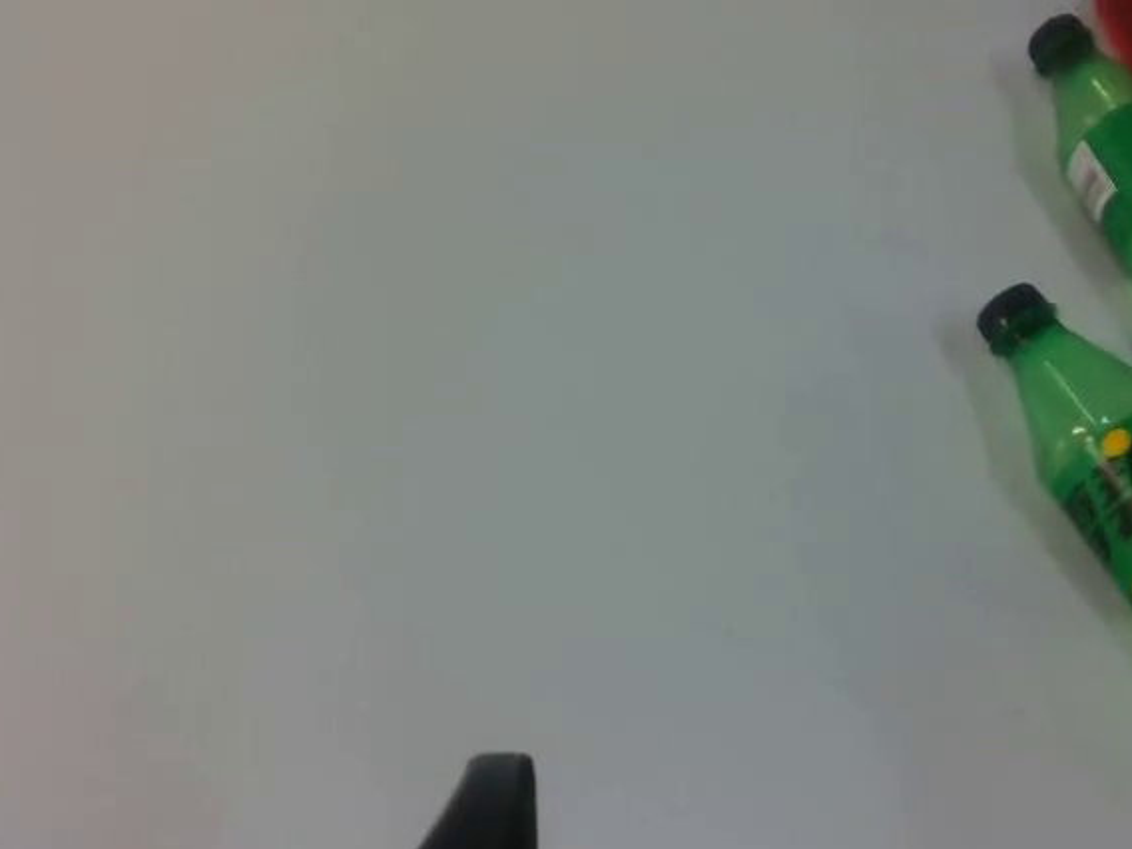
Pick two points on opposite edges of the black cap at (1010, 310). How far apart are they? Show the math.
Actual size: about 2.3 cm
Edge pixels: (999, 293), (1029, 338)
Size in the image = sqrt((1029 - 999)^2 + (338 - 293)^2) = 54 px
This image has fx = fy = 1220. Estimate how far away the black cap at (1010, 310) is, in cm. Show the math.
Distance = focal length * actual size / size in the image = 1220 * 2.3 / 54 = 52.0 cm
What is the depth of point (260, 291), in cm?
56.4
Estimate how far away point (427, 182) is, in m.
0.608
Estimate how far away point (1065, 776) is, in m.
0.451
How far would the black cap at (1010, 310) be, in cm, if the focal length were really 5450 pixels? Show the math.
Distance = focal length * actual size / size in the image = 5450 * 2.3 / 54 = 232.1 cm
